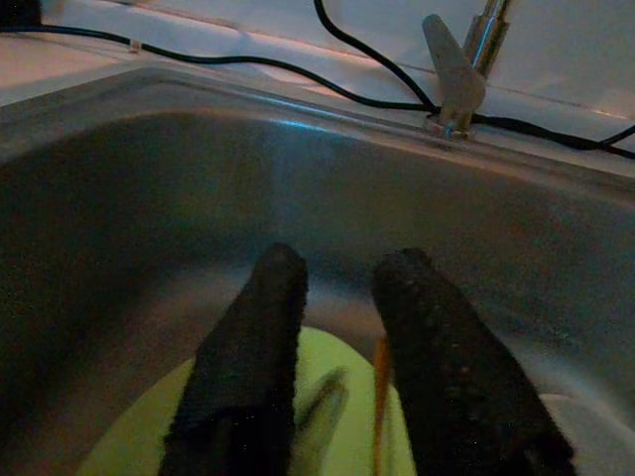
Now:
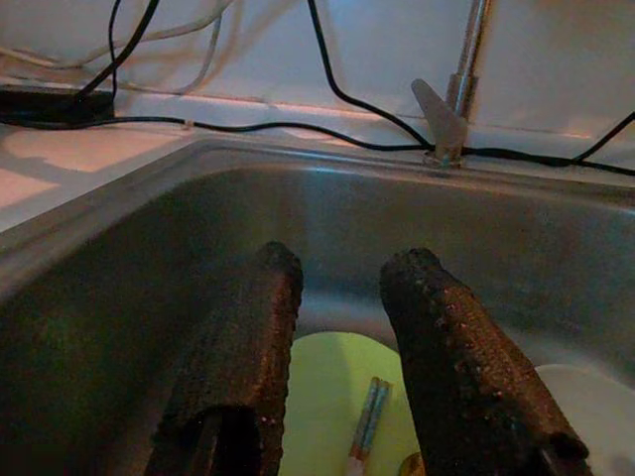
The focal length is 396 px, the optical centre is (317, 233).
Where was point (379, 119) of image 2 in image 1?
[376, 66]
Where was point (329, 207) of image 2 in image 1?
[303, 172]
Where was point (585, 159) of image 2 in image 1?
[614, 144]
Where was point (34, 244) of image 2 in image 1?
out of view
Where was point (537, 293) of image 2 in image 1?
[534, 296]
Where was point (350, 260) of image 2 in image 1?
[322, 238]
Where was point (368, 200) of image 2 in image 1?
[351, 168]
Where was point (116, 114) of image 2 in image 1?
[44, 21]
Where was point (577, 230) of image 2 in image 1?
[596, 231]
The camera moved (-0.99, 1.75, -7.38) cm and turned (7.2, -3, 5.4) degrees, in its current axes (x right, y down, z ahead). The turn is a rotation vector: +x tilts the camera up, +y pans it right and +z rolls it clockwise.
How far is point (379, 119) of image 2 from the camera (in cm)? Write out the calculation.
In image 1: (376, 66)
Lens distortion: small
Corrected for the turn = (376, 66) rotated by (-7.2, 3, -5.4) degrees = (381, 115)
Parallax in y = 115 - 119 = -4 px, too small to triangulate
Depth ~ 44.8 cm
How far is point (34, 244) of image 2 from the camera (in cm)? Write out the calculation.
In image 1: out of view, so can't triangulate
Depth ~ 20.2 cm
